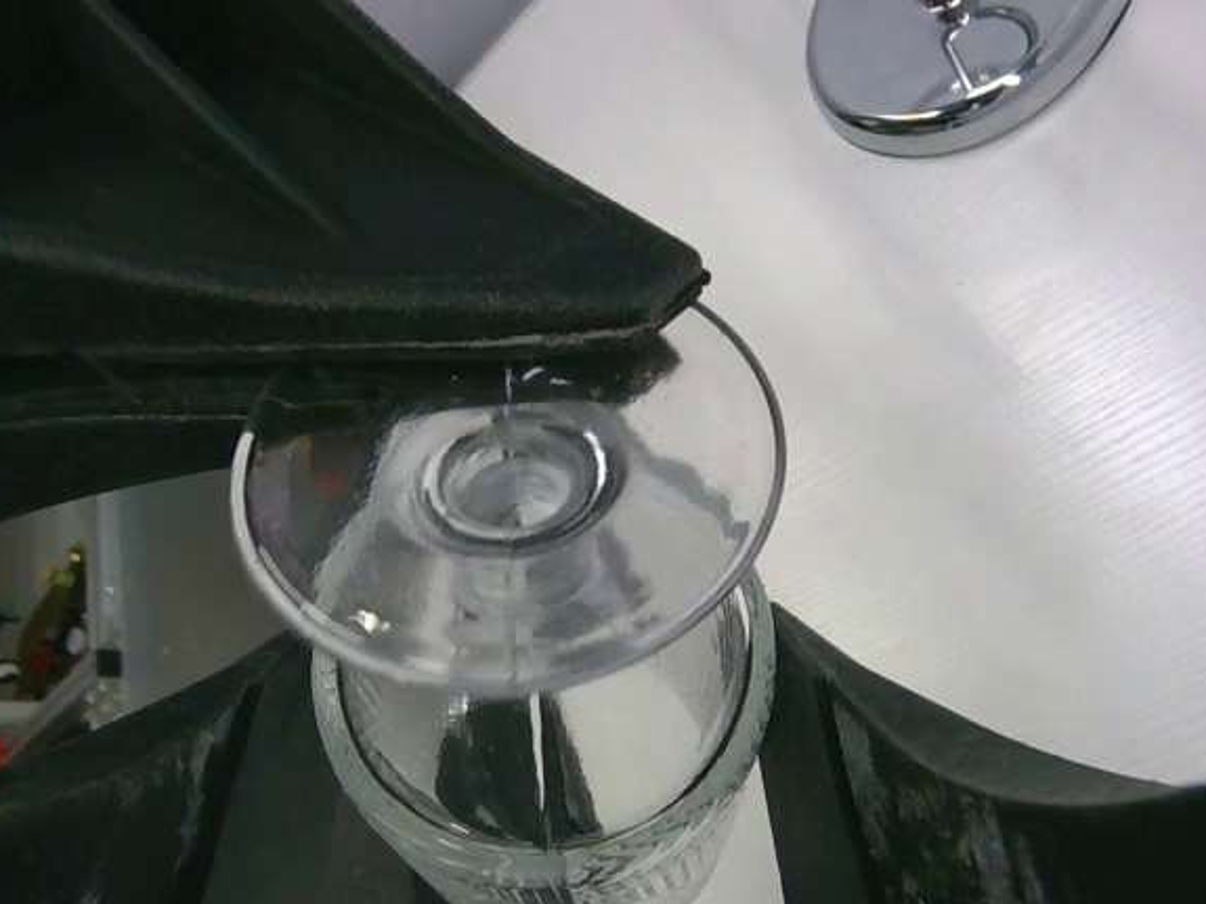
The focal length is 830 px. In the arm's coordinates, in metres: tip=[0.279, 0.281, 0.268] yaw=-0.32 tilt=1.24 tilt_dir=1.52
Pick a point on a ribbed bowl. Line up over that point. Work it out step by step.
Ribbed bowl: at (542, 840)
Where the gripper would land: (945, 685)
Offset right in the image ≈ 0.021 m (measured parallel to the ground, though from here the point appears left of the landing spot)
Offset up in the image ≈ -0.034 m
Image right, in the arm's axes = (cos(yaw), sin(yaw)) = (cos(-0.32), sin(-0.32)) = (0.949, -0.315)
Image up, in the arm's axes = (-sin(yaw), cos(yaw)) = (0.315, 0.949)
Move = offset right · image right + offset up · image up = 0.021 · (0.949, -0.315) + (-0.034) · (0.315, 0.949) = (0.009, -0.039) m
Target = tip + move = (0.279, 0.281) + (0.009, -0.039) = (0.288, 0.242) m
Length of the move = √(0.009² + (-0.039)²) = 0.040 m
Lined up to begin with (within 0.02 m)? 0.040 ≥ 0.02, so no
